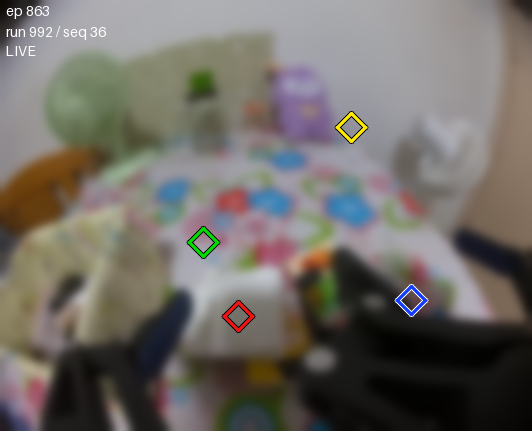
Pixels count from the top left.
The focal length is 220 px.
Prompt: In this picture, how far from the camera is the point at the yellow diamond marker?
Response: Approximately 62.3 cm

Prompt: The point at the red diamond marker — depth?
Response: Approximately 13.9 cm

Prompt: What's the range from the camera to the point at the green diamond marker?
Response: Approximately 25.8 cm

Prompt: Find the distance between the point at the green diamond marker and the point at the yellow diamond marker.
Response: Approximately 59.2 cm

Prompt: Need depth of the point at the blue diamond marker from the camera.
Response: Approximately 17.4 cm

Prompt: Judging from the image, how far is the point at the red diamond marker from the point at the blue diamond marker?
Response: Approximately 16.9 cm

